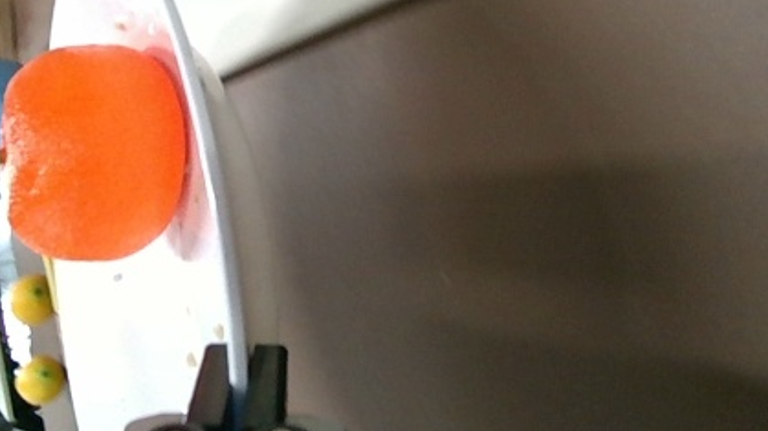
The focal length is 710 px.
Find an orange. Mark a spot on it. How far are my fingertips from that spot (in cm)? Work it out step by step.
Where the fingertips would meet: at (249, 389), depth ≈ 16.4 cm
Orange: at (94, 114), depth ≈ 21.4 cm
Ahead = object depth - fingertip depth = 21.4 - 16.4 = 5.0 cm
Right of the fingertips ≈ -5.0 cm
Down from the fingertips ≈ -6.5 cm
Total distance = sqrt(ahead^2 + right^2 + down^2) = sqrt(5.0^2 + (-5.0)^2 + (-6.5)^2) = 9.6 cm
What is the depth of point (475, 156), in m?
0.22
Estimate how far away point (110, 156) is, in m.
0.21
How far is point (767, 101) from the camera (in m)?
0.14
